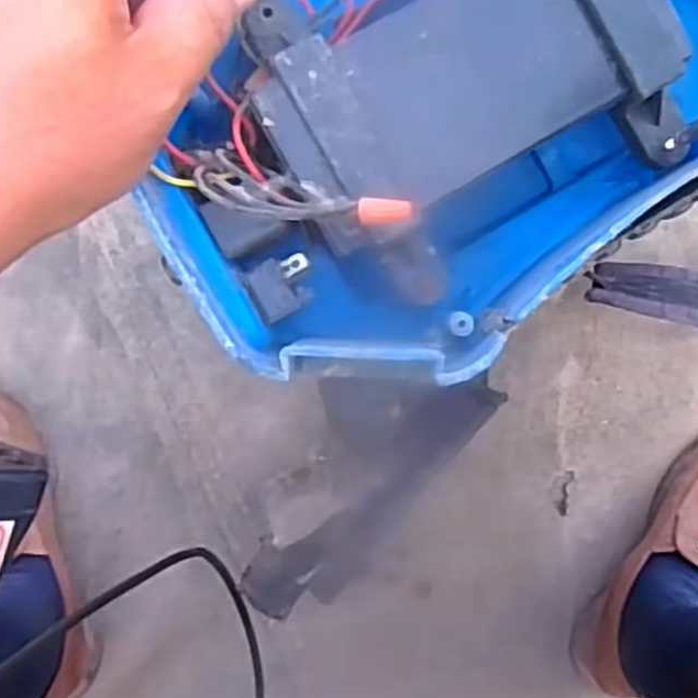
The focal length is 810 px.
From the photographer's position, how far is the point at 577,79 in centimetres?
27.7

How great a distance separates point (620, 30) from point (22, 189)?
19.9cm

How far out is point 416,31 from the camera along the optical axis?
27.5 centimetres

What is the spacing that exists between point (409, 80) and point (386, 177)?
3.6cm

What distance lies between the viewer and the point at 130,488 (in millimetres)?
711

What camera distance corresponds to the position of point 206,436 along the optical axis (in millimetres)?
710

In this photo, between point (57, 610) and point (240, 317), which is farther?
point (57, 610)

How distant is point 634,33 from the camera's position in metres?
0.269

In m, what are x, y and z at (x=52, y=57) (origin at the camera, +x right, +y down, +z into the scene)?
(-0.074, -0.074, 0.210)

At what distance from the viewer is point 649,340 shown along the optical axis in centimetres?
72.8

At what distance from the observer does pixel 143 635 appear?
71.2 cm

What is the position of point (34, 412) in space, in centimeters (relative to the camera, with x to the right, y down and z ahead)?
(-25.0, 4.8, 69.9)

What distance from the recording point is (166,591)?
0.714m

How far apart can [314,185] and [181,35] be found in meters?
0.064

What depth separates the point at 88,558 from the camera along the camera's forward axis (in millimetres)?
706

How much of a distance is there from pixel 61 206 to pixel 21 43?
0.042 meters

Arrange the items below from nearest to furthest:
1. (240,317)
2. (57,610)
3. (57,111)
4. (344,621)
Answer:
(57,111), (240,317), (57,610), (344,621)

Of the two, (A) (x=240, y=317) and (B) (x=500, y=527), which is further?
(B) (x=500, y=527)

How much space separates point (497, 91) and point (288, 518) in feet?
0.693

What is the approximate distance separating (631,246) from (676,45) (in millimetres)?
477

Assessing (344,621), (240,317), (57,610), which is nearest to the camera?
(240,317)

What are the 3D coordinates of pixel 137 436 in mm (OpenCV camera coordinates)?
(-172, 70, 713)

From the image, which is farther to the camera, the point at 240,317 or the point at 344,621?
the point at 344,621
